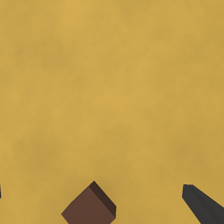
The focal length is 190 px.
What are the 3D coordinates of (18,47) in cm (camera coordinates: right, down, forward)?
(-9.2, -6.3, 18.4)

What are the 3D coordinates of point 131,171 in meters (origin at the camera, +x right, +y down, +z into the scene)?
(0.016, 0.048, 0.160)

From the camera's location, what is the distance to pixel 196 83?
170 mm

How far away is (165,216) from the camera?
0.153m

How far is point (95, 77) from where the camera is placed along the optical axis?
0.573 ft

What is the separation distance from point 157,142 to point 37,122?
10.5 cm

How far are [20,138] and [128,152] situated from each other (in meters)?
0.096

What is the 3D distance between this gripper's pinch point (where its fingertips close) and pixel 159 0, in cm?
17.6

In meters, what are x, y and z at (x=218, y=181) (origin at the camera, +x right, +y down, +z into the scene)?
(0.082, 0.054, 0.156)

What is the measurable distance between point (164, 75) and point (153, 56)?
0.066 ft

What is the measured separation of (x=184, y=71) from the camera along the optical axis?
172 millimetres

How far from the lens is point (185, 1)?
0.184m

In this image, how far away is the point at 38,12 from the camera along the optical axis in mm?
189

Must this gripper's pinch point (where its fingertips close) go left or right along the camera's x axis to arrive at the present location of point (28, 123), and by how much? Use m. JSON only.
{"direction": "left", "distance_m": 0.065}

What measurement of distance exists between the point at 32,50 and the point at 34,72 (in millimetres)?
23

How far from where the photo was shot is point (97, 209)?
13.0 centimetres

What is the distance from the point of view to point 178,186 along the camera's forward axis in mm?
156

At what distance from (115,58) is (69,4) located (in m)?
0.075

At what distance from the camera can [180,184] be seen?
156 mm

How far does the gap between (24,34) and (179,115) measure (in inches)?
6.48
